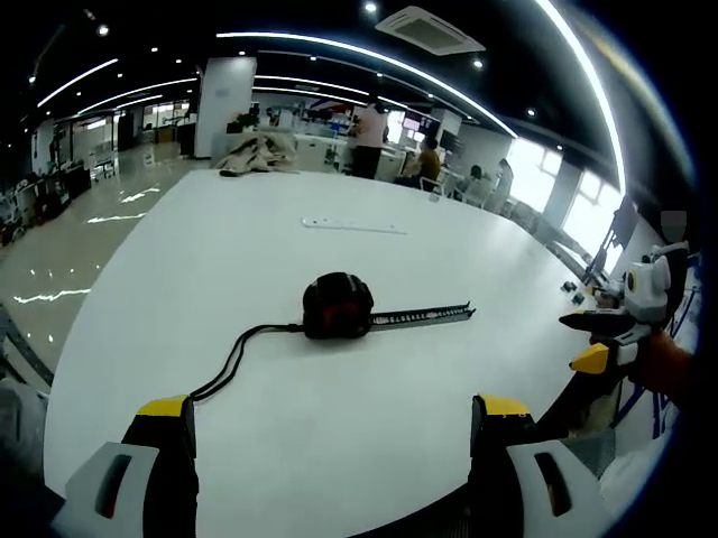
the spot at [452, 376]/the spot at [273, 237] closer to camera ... The spot at [452, 376]
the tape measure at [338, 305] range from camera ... 27.4 cm
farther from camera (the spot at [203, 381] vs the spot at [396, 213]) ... The spot at [396, 213]
